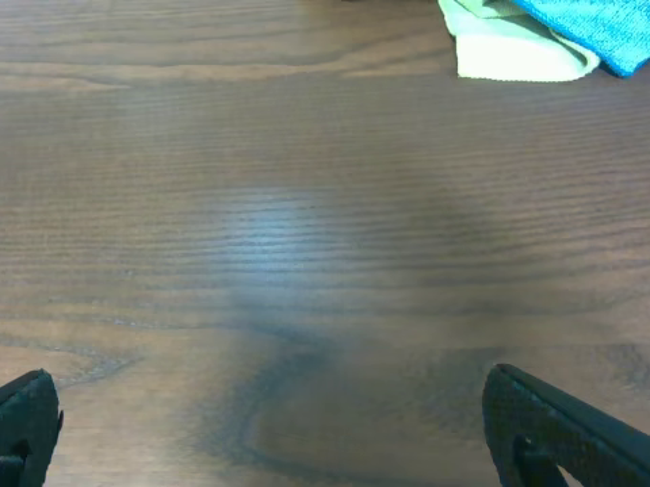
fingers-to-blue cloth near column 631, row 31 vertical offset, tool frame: Up by 0.08 metres
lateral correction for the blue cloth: Right
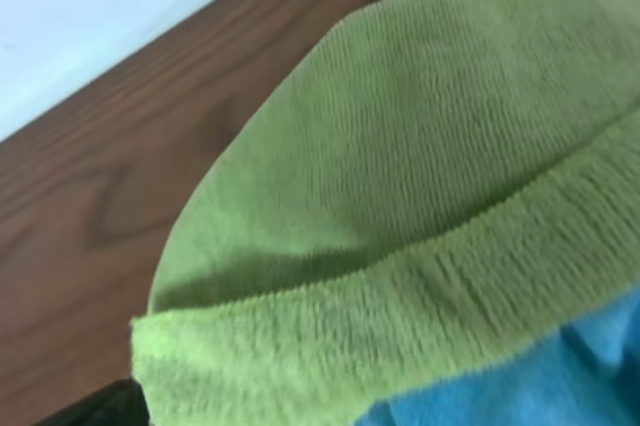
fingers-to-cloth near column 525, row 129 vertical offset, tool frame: Up by 0.03 metres
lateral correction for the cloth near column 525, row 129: Right
